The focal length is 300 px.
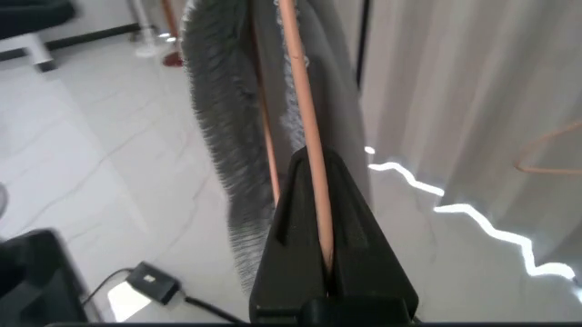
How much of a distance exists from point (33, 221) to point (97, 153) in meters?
0.581

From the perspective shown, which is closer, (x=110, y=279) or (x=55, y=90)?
(x=110, y=279)

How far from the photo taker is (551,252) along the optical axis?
42.84 inches

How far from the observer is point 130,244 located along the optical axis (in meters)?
1.426

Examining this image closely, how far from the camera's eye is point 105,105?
8.287ft

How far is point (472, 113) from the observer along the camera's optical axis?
1132 mm

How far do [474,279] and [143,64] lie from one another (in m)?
3.310

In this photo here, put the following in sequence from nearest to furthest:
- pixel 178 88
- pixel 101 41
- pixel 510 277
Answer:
1. pixel 510 277
2. pixel 178 88
3. pixel 101 41

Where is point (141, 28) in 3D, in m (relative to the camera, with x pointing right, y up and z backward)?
(-1.984, 1.839, -3.975)

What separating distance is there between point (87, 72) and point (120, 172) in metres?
1.956

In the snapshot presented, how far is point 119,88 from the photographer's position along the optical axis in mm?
2725

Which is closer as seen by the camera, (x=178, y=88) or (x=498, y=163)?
(x=498, y=163)

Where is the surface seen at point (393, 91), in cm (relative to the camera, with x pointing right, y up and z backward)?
(49.3, 33.8, -136.7)

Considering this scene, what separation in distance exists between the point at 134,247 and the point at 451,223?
1.490 m

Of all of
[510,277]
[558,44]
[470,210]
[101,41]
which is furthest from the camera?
[101,41]

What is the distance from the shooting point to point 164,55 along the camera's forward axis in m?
3.199

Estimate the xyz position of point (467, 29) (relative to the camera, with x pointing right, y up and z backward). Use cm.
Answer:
(63.4, 47.1, -101.9)

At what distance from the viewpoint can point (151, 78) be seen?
2.796m

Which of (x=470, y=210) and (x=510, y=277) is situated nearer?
(x=510, y=277)

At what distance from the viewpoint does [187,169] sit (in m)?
1.771

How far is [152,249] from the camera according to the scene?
1385 millimetres

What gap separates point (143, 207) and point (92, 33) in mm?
3541

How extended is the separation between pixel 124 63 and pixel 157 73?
62.5 centimetres
